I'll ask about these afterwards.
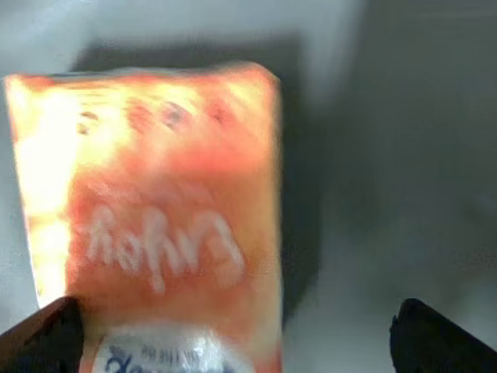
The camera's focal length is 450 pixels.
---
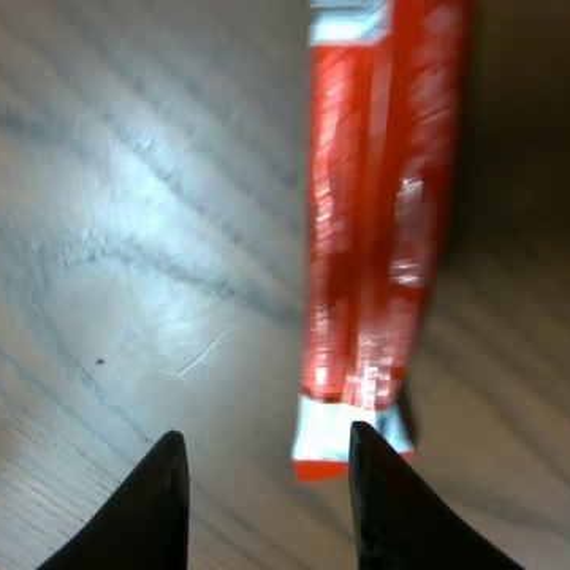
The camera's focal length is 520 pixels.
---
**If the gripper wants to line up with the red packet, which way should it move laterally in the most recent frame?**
right

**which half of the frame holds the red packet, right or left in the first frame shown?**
left

